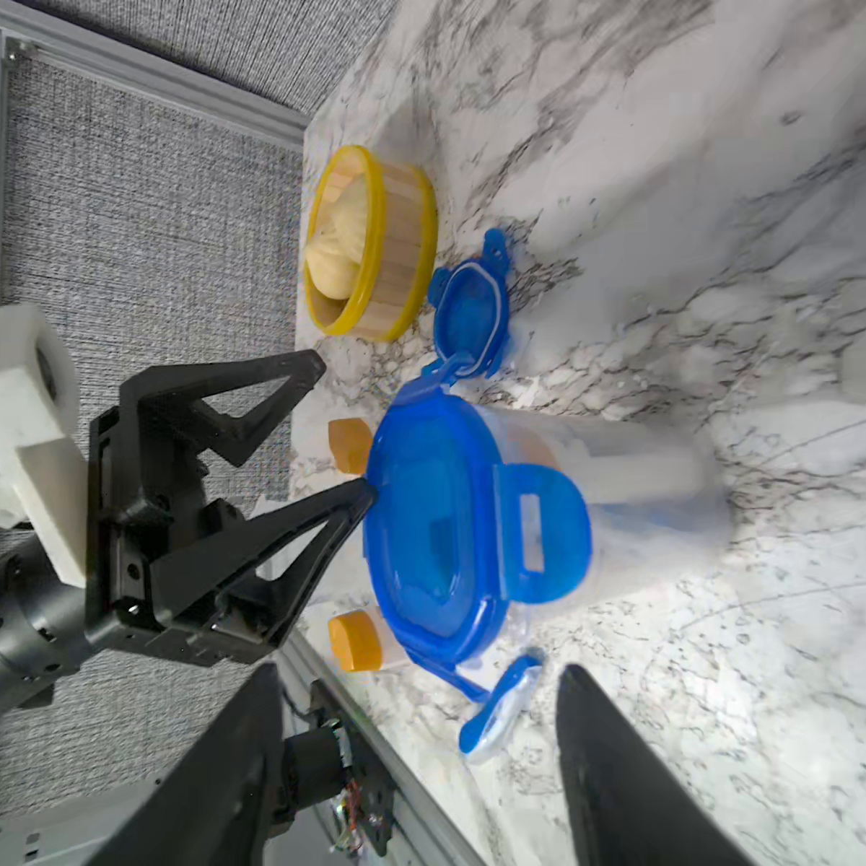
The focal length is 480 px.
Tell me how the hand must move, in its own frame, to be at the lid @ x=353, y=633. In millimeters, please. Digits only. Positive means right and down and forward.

(-40, 141, 137)

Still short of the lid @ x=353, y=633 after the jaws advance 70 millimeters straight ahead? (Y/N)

Y

